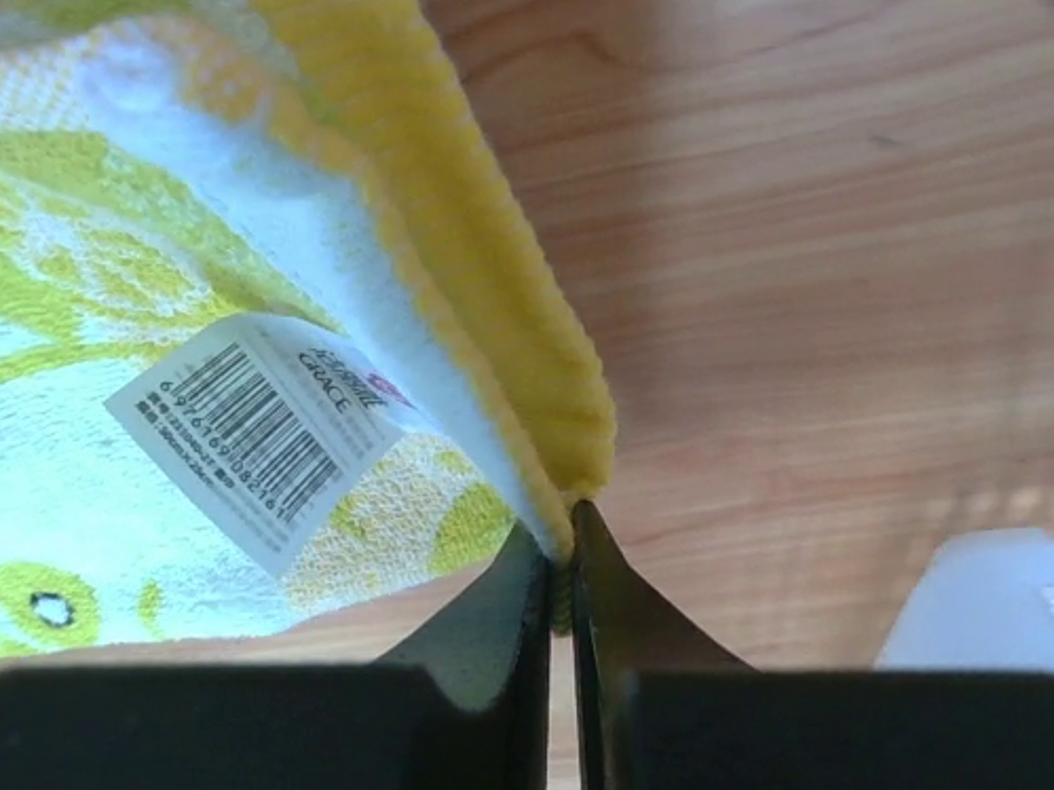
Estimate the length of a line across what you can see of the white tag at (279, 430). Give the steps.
Actual size ≈ 3.8 cm
Opposite edges: (190, 341), (343, 494)
Size in pixels = √((343 − 190)² + (494 − 341)²) = 216 px
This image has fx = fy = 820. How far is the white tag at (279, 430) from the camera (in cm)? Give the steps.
Depth = focal length × actual size / size in pixels = 820 × 3.8 / 216 = 14.4 cm
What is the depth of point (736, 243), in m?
0.124
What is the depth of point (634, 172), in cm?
11.5
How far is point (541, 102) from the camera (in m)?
0.107
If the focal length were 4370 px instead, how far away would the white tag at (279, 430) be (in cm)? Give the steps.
Depth = focal length × actual size / size in pixels = 4370 × 3.8 / 216 = 76.9 cm
